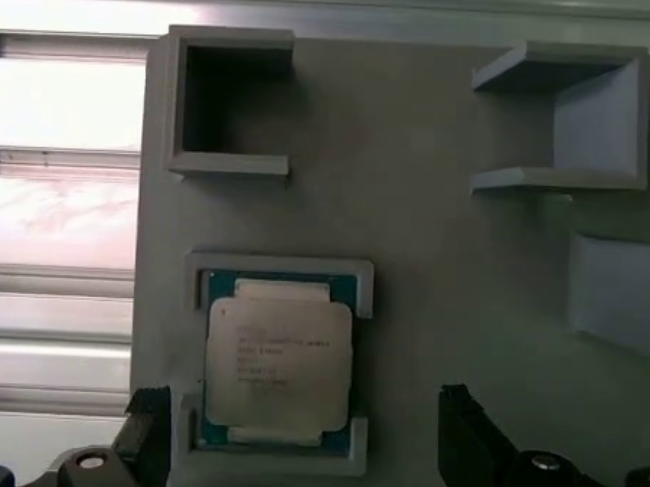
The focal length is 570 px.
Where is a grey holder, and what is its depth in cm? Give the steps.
Pixel: (597, 153)
Edge pixels: (559, 43), (559, 189)
Apparent size = 189 − 43 = 146 px
Actual size ≈ 3.9 cm
Distance from the camera = focal length × actual size / apparent size = 570 × 3.9 / 146 = 15.2 cm
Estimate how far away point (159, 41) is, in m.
0.191
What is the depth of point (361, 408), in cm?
18.2
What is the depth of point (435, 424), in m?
0.183
